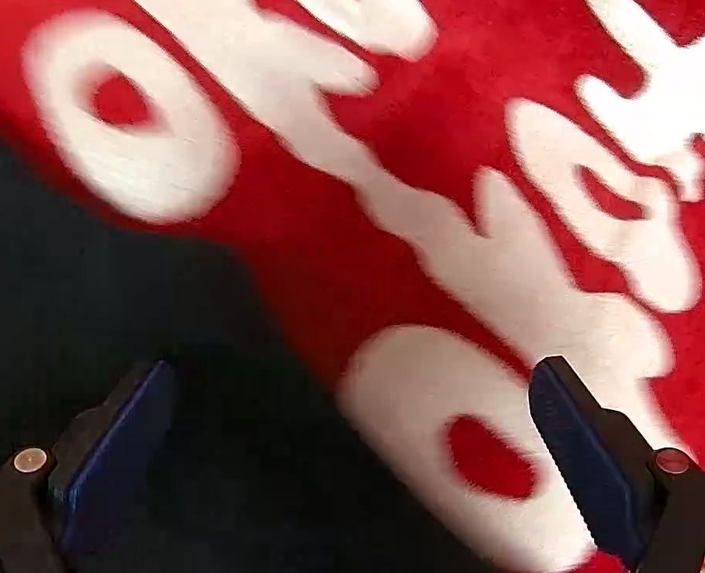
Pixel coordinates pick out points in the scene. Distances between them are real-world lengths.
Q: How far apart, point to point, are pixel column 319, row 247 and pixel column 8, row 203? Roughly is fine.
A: The distance is about 0.10 meters.
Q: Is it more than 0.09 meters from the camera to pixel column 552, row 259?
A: Yes.
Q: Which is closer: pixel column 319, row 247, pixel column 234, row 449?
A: That would be pixel column 234, row 449.
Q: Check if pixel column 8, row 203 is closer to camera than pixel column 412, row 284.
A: Yes.
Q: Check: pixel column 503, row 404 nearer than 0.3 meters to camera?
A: Yes.
